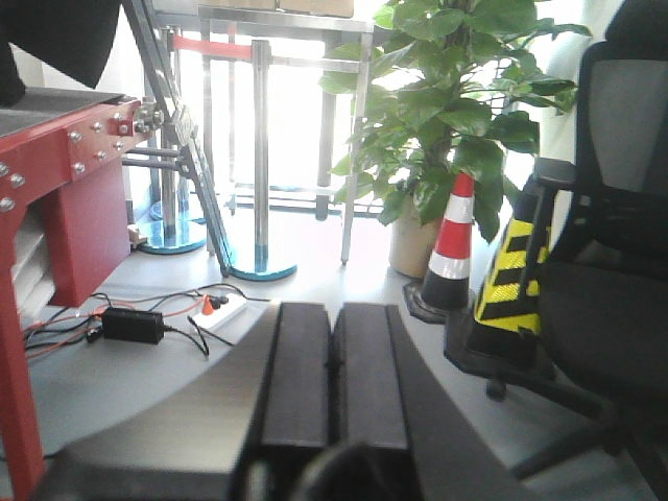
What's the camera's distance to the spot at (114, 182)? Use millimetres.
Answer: Approximately 1129 millimetres
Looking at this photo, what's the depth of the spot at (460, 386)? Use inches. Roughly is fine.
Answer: Approximately 58 inches
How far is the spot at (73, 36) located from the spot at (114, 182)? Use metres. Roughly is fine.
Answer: Approximately 0.30 metres
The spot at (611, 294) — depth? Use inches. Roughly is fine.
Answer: Approximately 42 inches
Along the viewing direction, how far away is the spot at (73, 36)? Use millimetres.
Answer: Approximately 978 millimetres
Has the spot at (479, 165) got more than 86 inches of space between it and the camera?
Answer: Nope
